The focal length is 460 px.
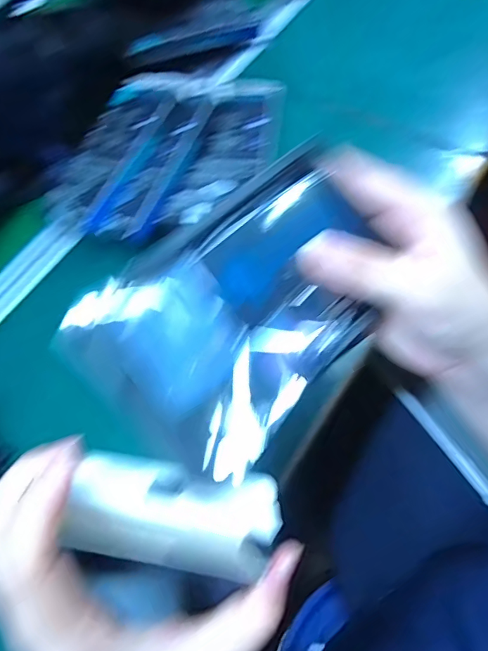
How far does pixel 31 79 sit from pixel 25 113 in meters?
0.044

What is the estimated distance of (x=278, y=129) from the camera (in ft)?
1.482

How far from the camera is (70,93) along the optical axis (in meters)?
0.511

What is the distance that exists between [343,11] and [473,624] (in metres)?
0.644

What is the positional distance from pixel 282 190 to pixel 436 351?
115 millimetres

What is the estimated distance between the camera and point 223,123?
1.530 ft

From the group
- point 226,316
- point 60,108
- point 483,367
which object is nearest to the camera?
point 226,316

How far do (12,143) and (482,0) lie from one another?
0.572 meters

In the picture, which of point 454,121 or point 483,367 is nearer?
point 483,367

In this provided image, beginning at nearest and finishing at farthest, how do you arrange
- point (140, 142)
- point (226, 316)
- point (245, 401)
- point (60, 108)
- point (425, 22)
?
1. point (245, 401)
2. point (226, 316)
3. point (140, 142)
4. point (60, 108)
5. point (425, 22)

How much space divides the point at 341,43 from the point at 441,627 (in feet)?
1.929

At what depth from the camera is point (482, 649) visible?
22.5cm

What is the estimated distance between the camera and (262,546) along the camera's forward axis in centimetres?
17.6

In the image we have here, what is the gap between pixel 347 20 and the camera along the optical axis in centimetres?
56.8

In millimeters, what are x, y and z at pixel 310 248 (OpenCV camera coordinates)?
(33, -39, 232)

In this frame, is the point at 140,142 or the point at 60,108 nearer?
the point at 140,142

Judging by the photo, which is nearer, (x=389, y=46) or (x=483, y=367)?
(x=483, y=367)

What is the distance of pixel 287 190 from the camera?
23.9 cm

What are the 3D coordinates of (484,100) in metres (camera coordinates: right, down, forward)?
(0.247, -0.232, 0.476)

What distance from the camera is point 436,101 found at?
49.4 centimetres

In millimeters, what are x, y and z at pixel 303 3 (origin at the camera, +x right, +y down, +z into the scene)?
(75, -407, 585)

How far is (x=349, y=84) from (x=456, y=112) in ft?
0.398

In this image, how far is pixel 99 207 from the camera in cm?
43.0
